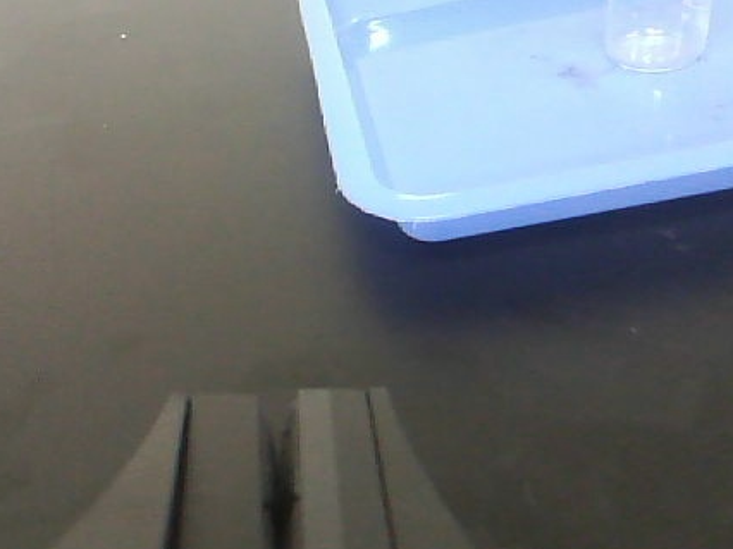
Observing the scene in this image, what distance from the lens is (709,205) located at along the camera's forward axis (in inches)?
12.86

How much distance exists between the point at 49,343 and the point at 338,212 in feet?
0.416

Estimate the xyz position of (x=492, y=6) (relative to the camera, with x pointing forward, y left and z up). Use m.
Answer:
(0.479, -0.070, 0.150)

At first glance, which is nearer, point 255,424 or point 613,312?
point 255,424

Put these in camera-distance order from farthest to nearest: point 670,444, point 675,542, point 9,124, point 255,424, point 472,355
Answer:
point 9,124, point 472,355, point 670,444, point 675,542, point 255,424

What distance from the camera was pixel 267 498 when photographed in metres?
0.091

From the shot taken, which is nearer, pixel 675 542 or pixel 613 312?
pixel 675 542

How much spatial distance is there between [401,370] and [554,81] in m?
0.191

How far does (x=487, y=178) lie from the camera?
35.9 cm

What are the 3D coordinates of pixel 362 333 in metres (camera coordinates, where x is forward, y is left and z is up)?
(0.300, 0.002, -0.021)

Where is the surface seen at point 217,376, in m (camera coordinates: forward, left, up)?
(0.292, 0.051, -0.035)

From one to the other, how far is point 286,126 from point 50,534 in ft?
0.741

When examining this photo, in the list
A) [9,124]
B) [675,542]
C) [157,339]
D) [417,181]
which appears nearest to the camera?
[675,542]

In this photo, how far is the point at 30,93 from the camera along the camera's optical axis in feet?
1.578

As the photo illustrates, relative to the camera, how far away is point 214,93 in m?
0.449

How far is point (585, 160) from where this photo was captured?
0.360 metres

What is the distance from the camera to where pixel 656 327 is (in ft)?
0.942

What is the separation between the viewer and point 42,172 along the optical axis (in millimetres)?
411

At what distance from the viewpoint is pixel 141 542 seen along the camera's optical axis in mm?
79

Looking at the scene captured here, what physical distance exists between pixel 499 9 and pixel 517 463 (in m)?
0.300

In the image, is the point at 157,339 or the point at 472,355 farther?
the point at 157,339

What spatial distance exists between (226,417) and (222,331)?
209 millimetres

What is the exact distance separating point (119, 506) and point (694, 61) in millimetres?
385
